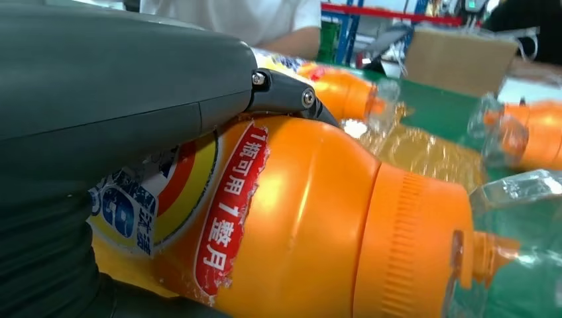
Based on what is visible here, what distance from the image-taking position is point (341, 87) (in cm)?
35.3
